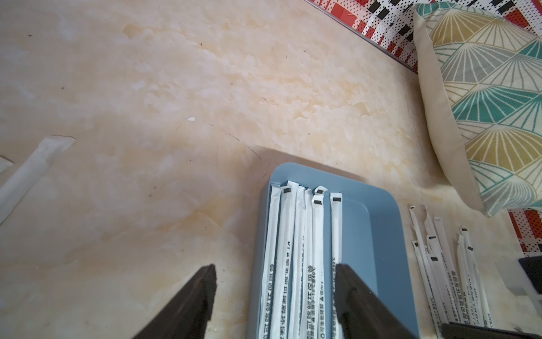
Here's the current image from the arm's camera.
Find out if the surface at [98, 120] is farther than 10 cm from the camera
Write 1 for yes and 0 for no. 1
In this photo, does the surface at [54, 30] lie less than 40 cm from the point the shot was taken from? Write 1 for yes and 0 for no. 1
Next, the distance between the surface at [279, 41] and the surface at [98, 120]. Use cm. 26.5
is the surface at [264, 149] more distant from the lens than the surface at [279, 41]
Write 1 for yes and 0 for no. 0
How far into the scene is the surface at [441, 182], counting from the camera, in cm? 39.1
